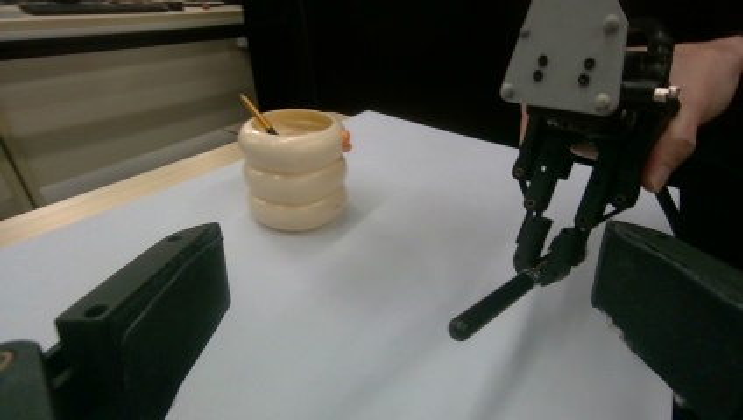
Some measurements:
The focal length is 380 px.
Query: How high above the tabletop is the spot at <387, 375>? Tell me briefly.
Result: It's 0.0 centimetres up.
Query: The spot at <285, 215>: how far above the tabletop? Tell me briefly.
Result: Its height is 2.2 centimetres.
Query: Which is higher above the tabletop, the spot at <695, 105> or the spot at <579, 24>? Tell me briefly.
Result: The spot at <579, 24> is higher.
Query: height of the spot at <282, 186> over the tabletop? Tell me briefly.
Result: It's 5.3 centimetres up.
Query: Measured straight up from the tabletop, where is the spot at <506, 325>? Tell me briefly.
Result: Its height is 0.0 centimetres.
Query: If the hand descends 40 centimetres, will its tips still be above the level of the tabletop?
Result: No.
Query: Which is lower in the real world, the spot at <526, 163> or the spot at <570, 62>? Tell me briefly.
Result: The spot at <526, 163> is lower.
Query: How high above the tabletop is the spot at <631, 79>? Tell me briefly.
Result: It's 18.3 centimetres up.
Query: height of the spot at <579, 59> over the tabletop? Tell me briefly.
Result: Its height is 19.4 centimetres.
